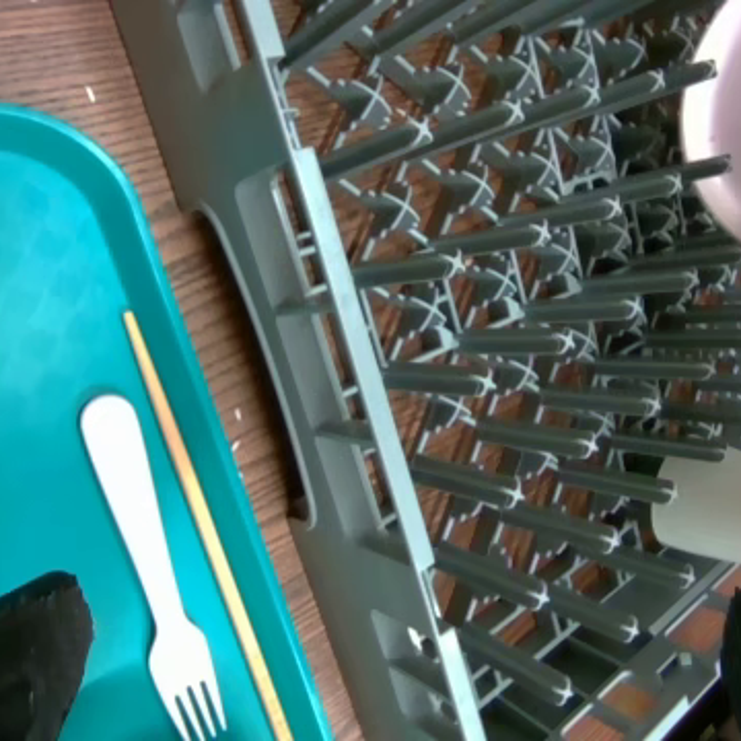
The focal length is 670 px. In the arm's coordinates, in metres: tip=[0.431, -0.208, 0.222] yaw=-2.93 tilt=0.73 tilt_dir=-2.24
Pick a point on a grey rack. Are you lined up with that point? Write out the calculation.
Grey rack: pixel (544, 338)
Going straight down, the gripper lands at: (104, 443)
Error right in the picture ≈ 0.179 m
Error up in the picture ≈ 0.046 m
Picture right, in the arm's axes = (cos(yaw), sin(yaw)) = (cos(-2.93), sin(-2.93)) = (-0.978, -0.210)
Picture up, in the arm's axes = (-sin(yaw), cos(yaw)) = (0.210, -0.978)
Move = error right × picture right + error up × picture up = 0.179 × (-0.978, -0.210) + 0.046 × (0.210, -0.978) = (-0.165, -0.083) m
Target = tip + move = (0.431, -0.208) + (-0.165, -0.083) = (0.266, -0.291) m
Length of the move = √((-0.165)² + (-0.083)²) = 0.185 m
Lined up (within 0.02 m)? 0.185 ≥ 0.02, so no
